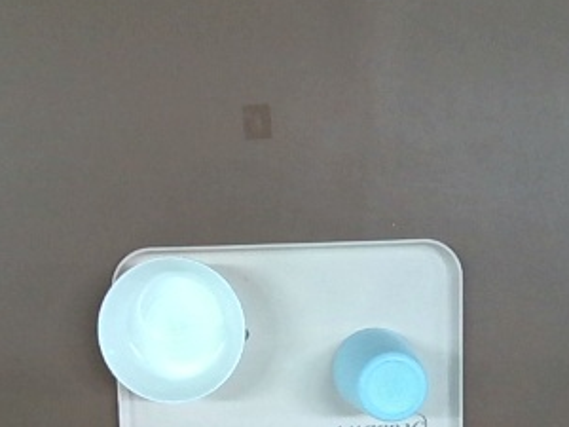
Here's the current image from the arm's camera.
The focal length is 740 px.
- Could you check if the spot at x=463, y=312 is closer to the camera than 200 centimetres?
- Yep.
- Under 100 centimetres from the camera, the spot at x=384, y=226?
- Yep.
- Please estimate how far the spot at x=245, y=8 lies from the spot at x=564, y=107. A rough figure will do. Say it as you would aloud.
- Twenty-nine centimetres.
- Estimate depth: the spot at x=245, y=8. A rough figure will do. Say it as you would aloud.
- Sixty-six centimetres.
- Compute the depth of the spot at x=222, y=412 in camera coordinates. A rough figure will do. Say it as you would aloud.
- Sixty-four centimetres.
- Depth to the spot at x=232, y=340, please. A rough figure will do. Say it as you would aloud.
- Sixty centimetres.
